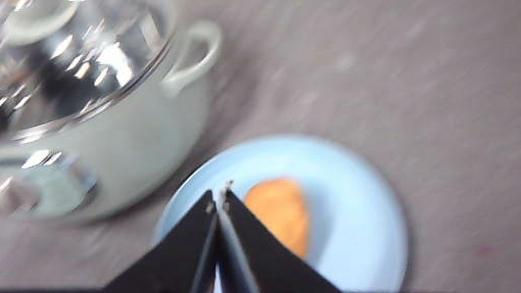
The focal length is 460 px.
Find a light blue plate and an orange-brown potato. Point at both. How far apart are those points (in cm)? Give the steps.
Light blue plate: pixel (359, 237), depth ≈ 37.5 cm
Orange-brown potato: pixel (275, 200), depth ≈ 35.4 cm
Gap across the image ≈ 7.8 cm
Depth gap = 37.5 - 35.4 = 2.1 cm
Distance = √(gap across the image² + depth gap²) = √(7.8² + 2.1²) = 8.1 cm
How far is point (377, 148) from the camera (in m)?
0.434
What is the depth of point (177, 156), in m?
0.435
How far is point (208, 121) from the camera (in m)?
0.509
